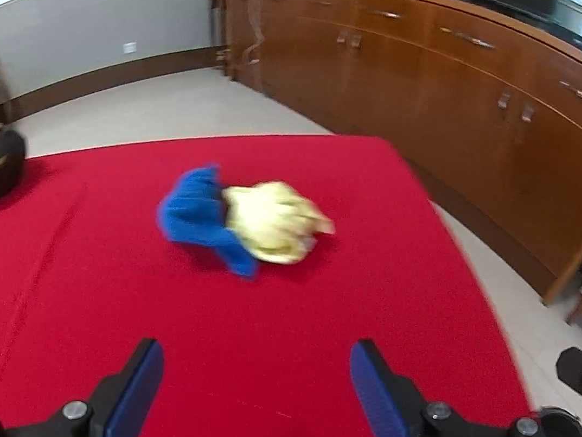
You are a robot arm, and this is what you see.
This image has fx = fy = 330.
How wide do my fingers need to spread to hold the yellow cloth at x=270, y=217? Answer in centimetres. Format: JSON
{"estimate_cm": 7.6}

Find the real distance, not the image one, between the yellow cloth at x=270, y=217 and the blue cloth at x=192, y=210. Answer in centimetres. Format: JSON
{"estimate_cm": 6.5}

